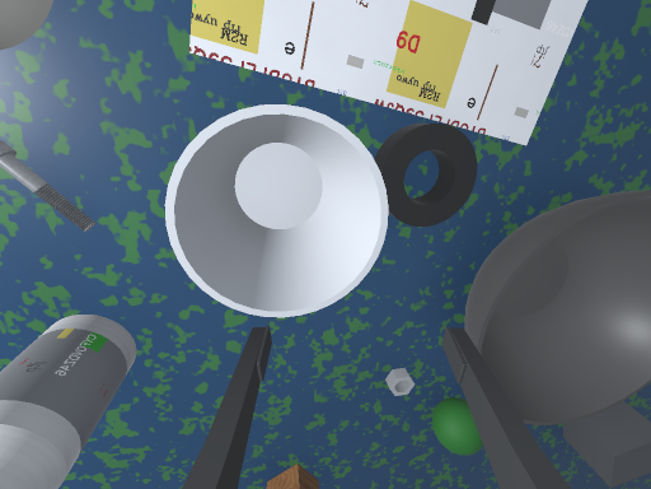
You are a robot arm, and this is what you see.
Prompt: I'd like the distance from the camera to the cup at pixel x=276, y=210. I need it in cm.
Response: About 18.5 centimeters.

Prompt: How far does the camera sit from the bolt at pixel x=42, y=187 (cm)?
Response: About 15.6 centimeters.

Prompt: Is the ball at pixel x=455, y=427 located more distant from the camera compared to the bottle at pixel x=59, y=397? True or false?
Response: True.

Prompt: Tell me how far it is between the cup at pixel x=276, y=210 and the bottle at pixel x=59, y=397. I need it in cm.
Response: About 14.2 centimeters.

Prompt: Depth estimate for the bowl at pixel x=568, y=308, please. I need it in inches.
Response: About 9.8 inches.

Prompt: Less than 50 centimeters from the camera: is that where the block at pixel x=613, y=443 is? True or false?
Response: True.

